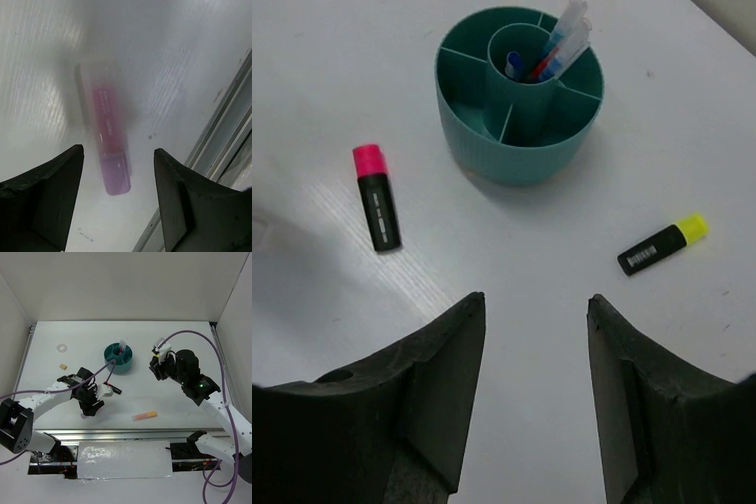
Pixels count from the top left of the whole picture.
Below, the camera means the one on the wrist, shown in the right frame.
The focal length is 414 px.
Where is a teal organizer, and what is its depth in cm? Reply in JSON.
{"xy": [481, 136], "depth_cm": 33.4}
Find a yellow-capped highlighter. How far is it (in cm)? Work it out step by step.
Pixel: (662, 243)
Edges: (657, 232), (669, 255)
Size in the image = √((669 - 657)² + (255 - 232)²) = 26 px
Real size ≈ 2.7 cm
Distance = focal length · real size / size in the image = 414 · 2.7 / 26 = 43.0 cm
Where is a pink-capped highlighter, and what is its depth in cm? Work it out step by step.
Pixel: (377, 210)
Edges: (366, 145), (388, 251)
Size in the image = √((388 - 366)² + (251 - 145)²) = 108 px
Real size ≈ 10.7 cm
Distance = focal length · real size / size in the image = 414 · 10.7 / 108 = 41.0 cm
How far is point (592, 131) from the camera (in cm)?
46.7
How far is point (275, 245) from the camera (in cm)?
36.9
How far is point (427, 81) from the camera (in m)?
0.45
